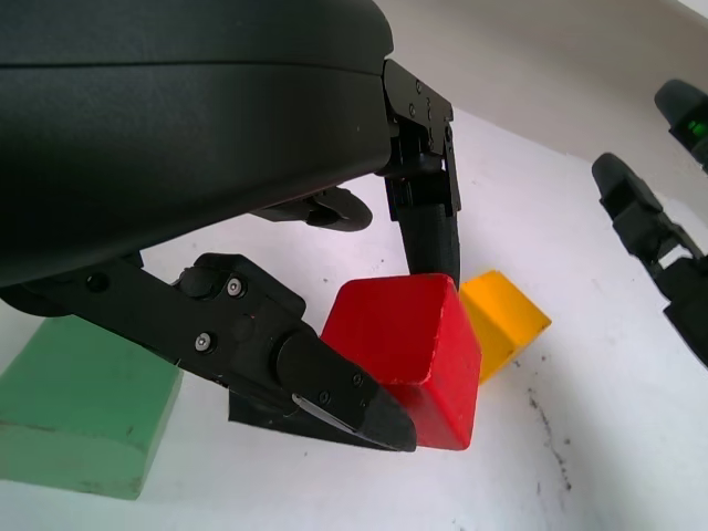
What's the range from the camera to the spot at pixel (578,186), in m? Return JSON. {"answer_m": 0.636}
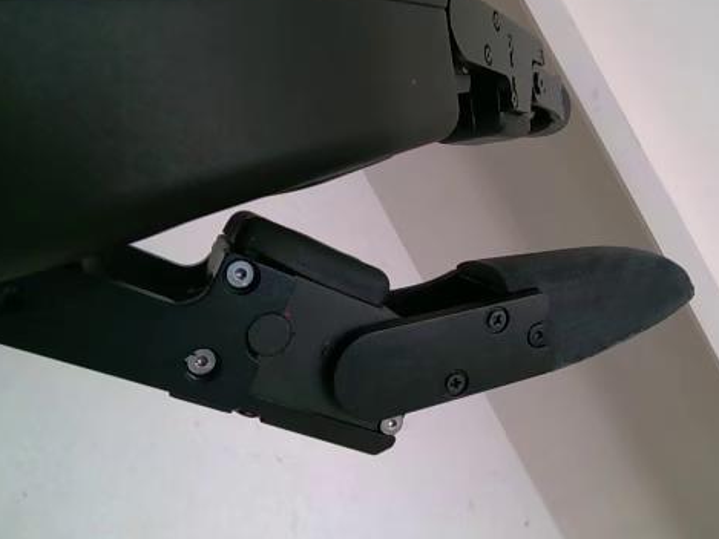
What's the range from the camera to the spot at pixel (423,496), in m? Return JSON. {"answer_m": 0.453}
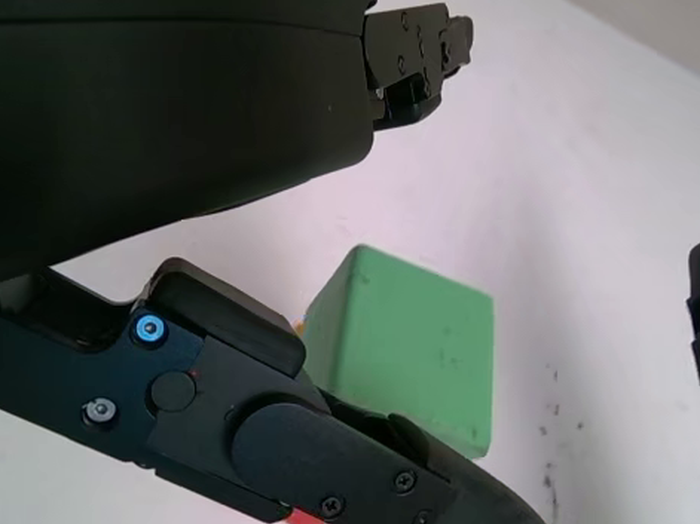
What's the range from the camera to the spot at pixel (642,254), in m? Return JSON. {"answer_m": 0.502}
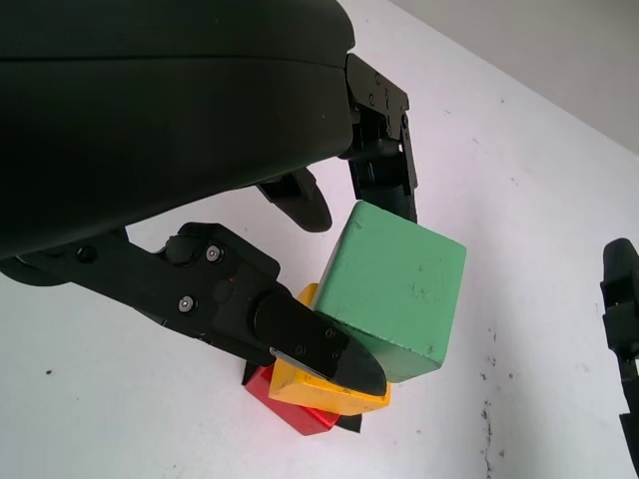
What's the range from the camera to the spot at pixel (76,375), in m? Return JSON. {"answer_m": 0.217}
